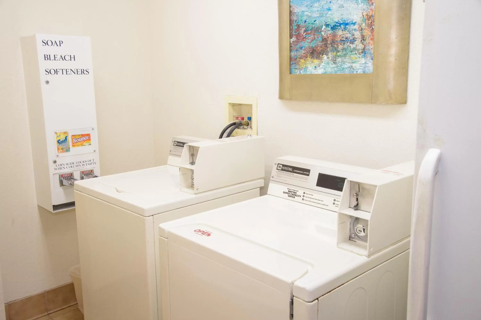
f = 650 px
estimated depth of the dryer control panel at (x=311, y=181) - 8 ft.
the instruction label on dryer at (x=305, y=196) distance from lens - 8 ft.
